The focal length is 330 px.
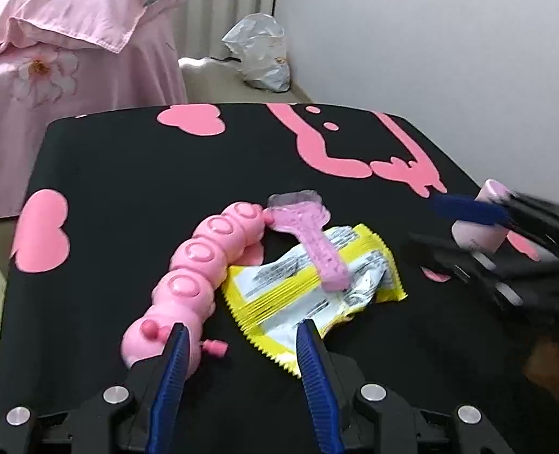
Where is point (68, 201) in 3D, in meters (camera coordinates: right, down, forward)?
(-0.159, -0.022, 0.217)

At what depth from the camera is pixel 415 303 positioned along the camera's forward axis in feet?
0.738

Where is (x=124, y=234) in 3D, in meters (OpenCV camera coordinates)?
(-0.105, 0.004, 0.208)

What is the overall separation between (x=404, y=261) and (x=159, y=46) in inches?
16.96

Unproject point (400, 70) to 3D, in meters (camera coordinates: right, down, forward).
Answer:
(0.408, -0.515, 0.961)

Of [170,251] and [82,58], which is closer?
[170,251]

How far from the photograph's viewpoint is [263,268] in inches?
7.53

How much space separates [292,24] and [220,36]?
20.68 inches

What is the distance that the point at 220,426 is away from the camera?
0.449 ft

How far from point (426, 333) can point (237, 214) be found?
0.505ft

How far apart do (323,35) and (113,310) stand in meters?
1.569

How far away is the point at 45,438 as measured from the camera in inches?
2.06

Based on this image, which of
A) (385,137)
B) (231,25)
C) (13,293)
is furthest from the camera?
(231,25)

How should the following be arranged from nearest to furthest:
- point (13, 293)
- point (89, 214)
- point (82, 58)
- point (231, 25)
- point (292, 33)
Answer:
point (13, 293), point (89, 214), point (82, 58), point (292, 33), point (231, 25)

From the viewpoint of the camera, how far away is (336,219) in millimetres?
273

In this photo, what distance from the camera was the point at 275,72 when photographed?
1660 mm

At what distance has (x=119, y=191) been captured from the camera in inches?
9.38

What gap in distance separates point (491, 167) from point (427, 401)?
728mm

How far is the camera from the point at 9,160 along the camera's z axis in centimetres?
36.9

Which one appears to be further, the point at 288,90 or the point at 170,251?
the point at 288,90

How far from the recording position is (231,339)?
0.174 metres

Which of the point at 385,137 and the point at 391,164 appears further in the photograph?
the point at 385,137

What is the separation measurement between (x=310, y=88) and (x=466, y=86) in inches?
38.34
